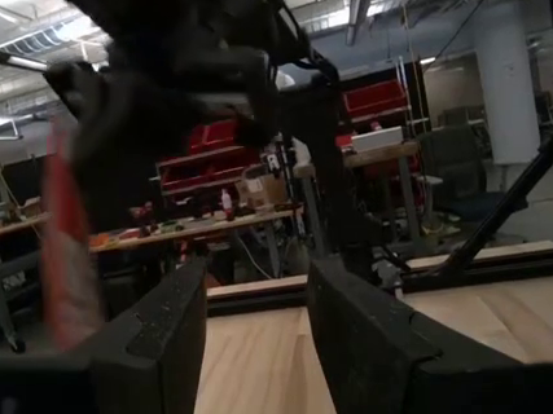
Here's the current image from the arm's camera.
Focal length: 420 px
- Work out which of the surface at (531, 20) and the surface at (328, 148) is closer to the camera.
- the surface at (328, 148)
- Compare the depth of the surface at (244, 249) and the surface at (461, 51). Which is farther?
- the surface at (461, 51)
- Do you think the surface at (451, 137) or the surface at (462, 20) is closer to the camera?
- the surface at (451, 137)
- Where along the depth axis is the surface at (418, 34), counting from the camera (m)?
- 5.01 m
- In the actual world, the surface at (418, 34) is how far from the surface at (462, 20) (m)?
- 0.47 m
